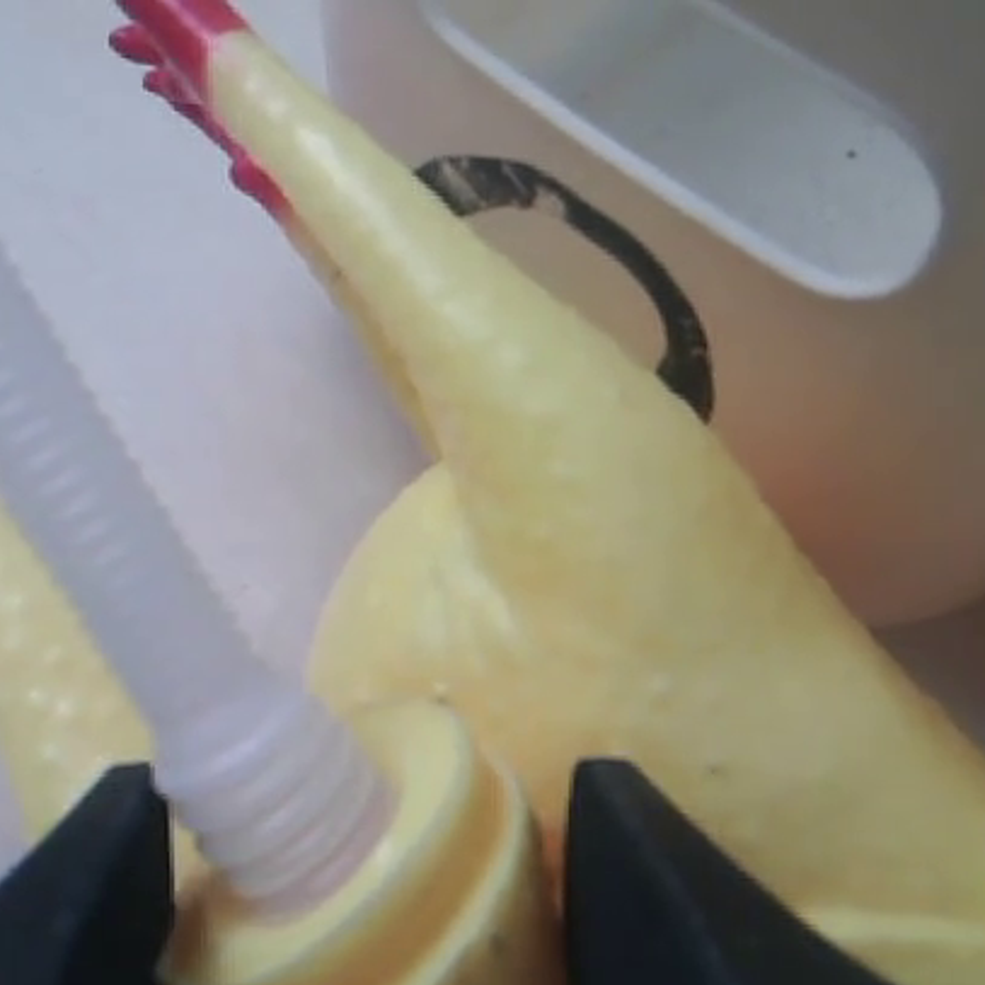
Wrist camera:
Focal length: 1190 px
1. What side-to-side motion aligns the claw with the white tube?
0.3 in to the left
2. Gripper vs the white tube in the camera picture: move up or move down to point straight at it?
Up
